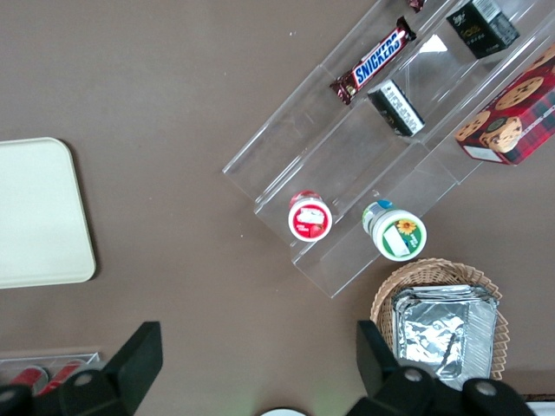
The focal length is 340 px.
Operator: Find the depth of the surface at (469, 92). Use cm. A rough figure will do.
Robot: about 41 cm
Operator: How far away from the viewer does the surface at (327, 187) sit? Use cm. A rough figure will do.
Robot: about 52 cm
Operator: How far apart are the surface at (171, 100) and the surface at (162, 384) in real space, point to point? Use cm. A rough figure will do.
Robot: about 56 cm
Operator: how far apart the surface at (302, 111) and the surface at (163, 199)
Use cm. A rough figure will do.
Robot: about 29 cm
Operator: The surface at (302, 111) — depth? Use cm. A rough figure will do.
Robot: about 56 cm
Operator: does the surface at (163, 199) sit further than 30 cm away from the lens
Write 1 for yes and 0 for no.
Robot: 1
